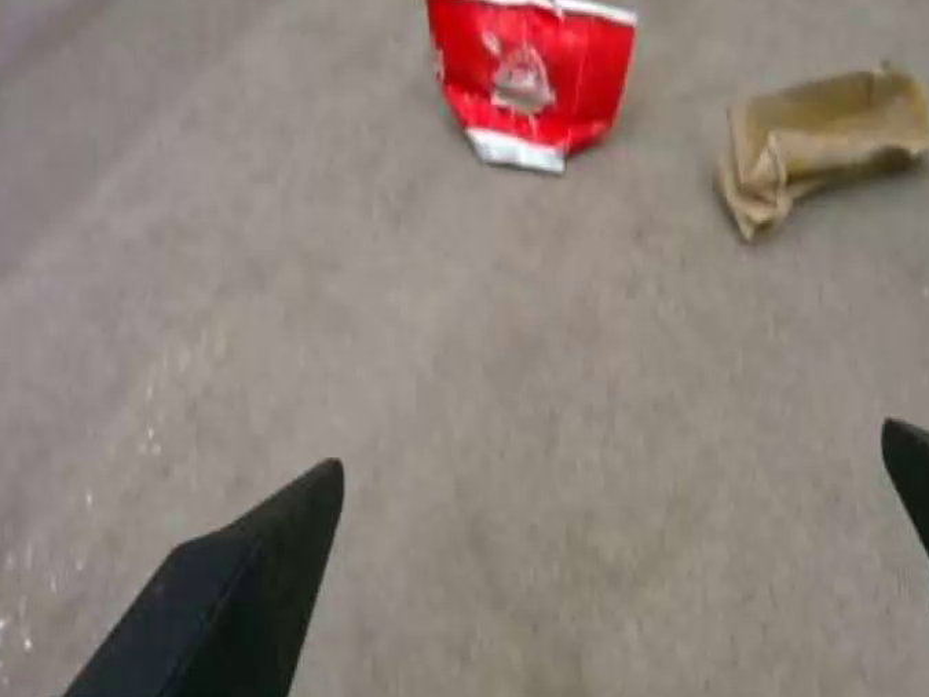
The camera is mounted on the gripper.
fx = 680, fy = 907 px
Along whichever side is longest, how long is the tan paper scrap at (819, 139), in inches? About 6.7 in.
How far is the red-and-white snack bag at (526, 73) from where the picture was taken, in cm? Its depth is about 52.8 cm.
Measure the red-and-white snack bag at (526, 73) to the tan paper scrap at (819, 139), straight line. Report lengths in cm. The distance is about 22.3 cm.
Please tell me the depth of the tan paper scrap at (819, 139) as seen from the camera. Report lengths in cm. The tan paper scrap at (819, 139) sits about 49.2 cm away.
